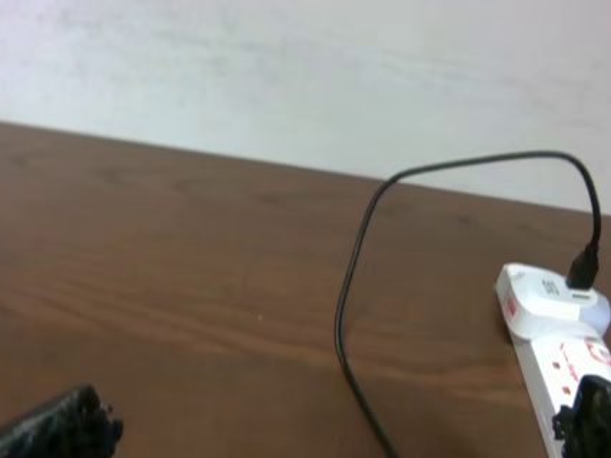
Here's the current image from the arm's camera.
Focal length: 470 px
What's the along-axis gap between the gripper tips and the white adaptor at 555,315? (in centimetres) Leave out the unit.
21.6
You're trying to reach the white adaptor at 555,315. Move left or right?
right
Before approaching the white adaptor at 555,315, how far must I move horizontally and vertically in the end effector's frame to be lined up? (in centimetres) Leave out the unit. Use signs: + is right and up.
16.4, -10.7
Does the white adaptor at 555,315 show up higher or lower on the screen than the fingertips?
higher
